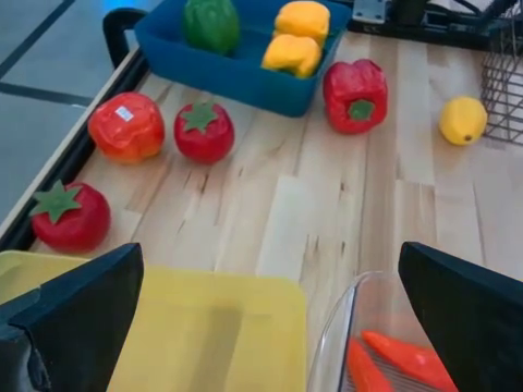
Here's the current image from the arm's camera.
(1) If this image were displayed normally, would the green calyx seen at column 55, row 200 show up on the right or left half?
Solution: Left
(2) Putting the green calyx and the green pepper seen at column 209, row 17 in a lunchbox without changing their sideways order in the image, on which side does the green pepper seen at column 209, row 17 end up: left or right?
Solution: Right
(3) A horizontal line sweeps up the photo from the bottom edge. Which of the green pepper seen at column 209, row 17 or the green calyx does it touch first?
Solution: The green calyx
